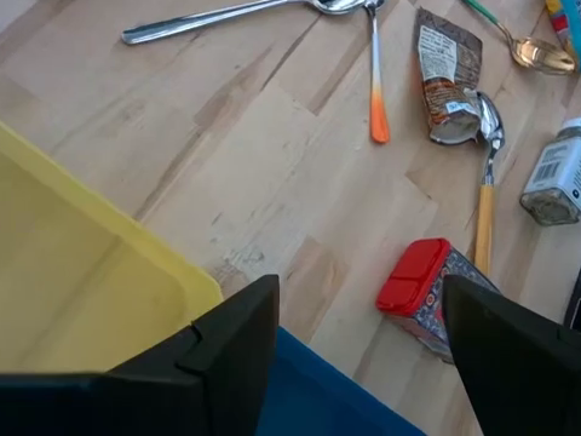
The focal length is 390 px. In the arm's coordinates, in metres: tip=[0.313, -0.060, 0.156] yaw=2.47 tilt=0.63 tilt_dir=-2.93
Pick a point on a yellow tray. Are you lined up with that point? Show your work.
Yellow tray: pixel (36, 256)
Spot straight below the gripper: (236, 279)
Gap right in the image ≈ -0.113 m
Gap up in the image ≈ 0.014 m
Image right, in the arm's axes = (cos(yaw), sin(yaw)) = (cos(2.47), sin(2.47)) = (-0.783, 0.622)
Image up, in the arm's axes = (-sin(yaw), cos(yaw)) = (-0.622, -0.783)
Move = gap right × image right + gap up × image up = -0.113 × (-0.783, 0.622) + 0.014 × (-0.622, -0.783) = (0.080, -0.081) m
Target = tip + move = (0.313, -0.060) + (0.080, -0.081) = (0.393, -0.141) m
Length of the move = √(0.080² + (-0.081)²) = 0.114 m
Lined up (within 0.02 m)? 0.114 ≥ 0.02, so no
